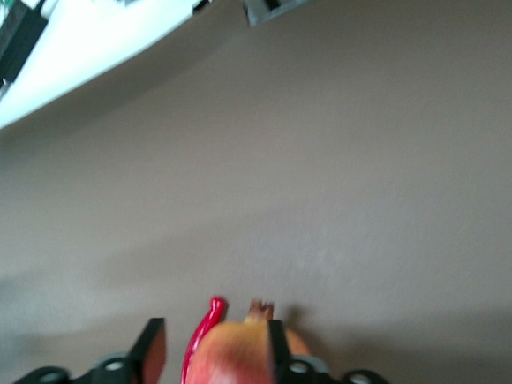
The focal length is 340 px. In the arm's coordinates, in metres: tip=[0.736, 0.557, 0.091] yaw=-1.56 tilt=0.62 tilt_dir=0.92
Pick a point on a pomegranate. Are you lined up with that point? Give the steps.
Pomegranate: pixel (226, 379)
Spot straight below the gripper: (245, 332)
Error right in the picture ≈ -0.004 m
Error up in the picture ≈ -0.022 m
Picture right, in the arm's axes = (cos(yaw), sin(yaw)) = (cos(-1.56), sin(-1.56)) = (0.011, -1.000)
Picture up, in the arm's axes = (-sin(yaw), cos(yaw)) = (1.000, 0.011)
Move = error right · picture right + error up · picture up = -0.004 · (0.011, -1.000) + (-0.022) · (1.000, 0.011) = (-0.022, 0.004) m
Target = tip + move = (0.736, 0.557) + (-0.022, 0.004) = (0.714, 0.561) m
Length of the move = √((-0.022)² + 0.004²) = 0.022 m
Lined up (within 0.02 m)? 0.022 ≥ 0.02, so no
